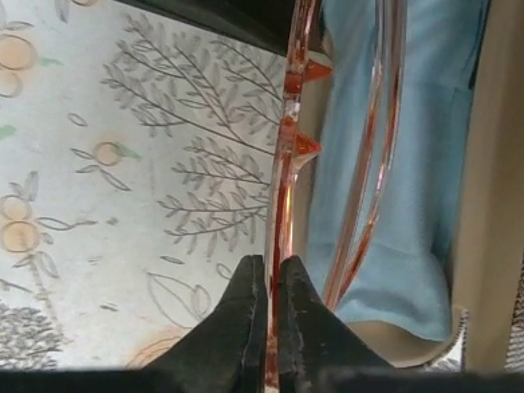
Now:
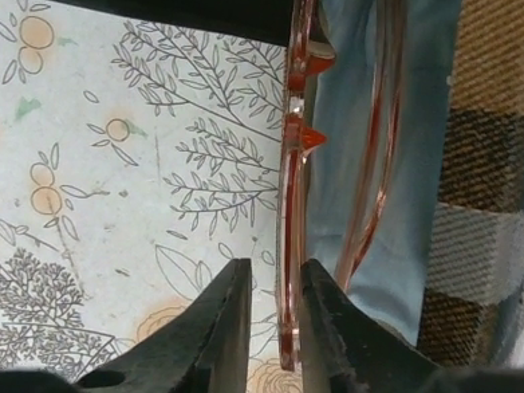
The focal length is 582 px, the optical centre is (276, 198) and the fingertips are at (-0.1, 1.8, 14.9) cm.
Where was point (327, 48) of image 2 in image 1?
[326, 59]
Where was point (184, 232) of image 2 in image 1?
[180, 257]
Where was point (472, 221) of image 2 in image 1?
out of view
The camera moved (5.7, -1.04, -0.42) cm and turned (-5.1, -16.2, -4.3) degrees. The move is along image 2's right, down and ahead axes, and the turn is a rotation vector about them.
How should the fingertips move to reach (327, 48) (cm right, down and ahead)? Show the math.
Same point in image 1: (326, 59)
Lens distortion: small
Without the rotation = (326, 59) rotated by (5.1, 16.2, 4.3) degrees = (518, 2)
Shift in x = 518 − 327 = 191 px
Pixels from centre = 518 − 276 = 242 px
Depth = (focal length × move right − pixels from centre × move ahead) / shift = (582 × 5.7 − 242 × (-0.42)) / 191 = (3317.4 − (-101.64)) / 191 = 3419.04 / 191 = 17.9 cm
Right of the camera = (x − centre x) × depth / focal length = (327 − 276) × 17.9 / 582 = 1.6 cm
Down from the camera = (y − centre y) × depth / focal length = (48 − 198) × 17.9 / 582 = -4.6 cm
Offset = (right, down, depth) − fingertips = (1.6, -4.6, 17.9) − (-0.1, 1.8, 14.9) = (1.7, -6.4, 3.0) cm
Between the fingers? no
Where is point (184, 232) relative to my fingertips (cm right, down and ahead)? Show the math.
Same point in image 1: (180, 257)
Lens distortion: small
Without the rotation = (180, 257) rotated by (5.1, 16.2, 4.3) degrees = (344, 203)
Shift in x = 344 − 184 = 160 px
Pixels from centre = 344 − 276 = 68 px
Depth = (focal length × move right − pixels from centre × move ahead) / shift = (582 × 5.7 − 68 × (-0.42)) / 160 = (3317.4 − (-28.56)) / 160 = 3345.96 / 160 = 20.9 cm
Right of the camera = (x − centre x) × depth / focal length = (184 − 276) × 20.9 / 582 = -3.3 cm
Down from the camera = (y − centre y) × depth / focal length = (232 − 198) × 20.9 / 582 = 1.2 cm
Offset = (right, down, depth) − fingertips = (-3.3, 1.2, 20.9) − (-0.1, 1.8, 14.9) = (-3.2, -0.6, 6.0) cm
Between the fingers? no
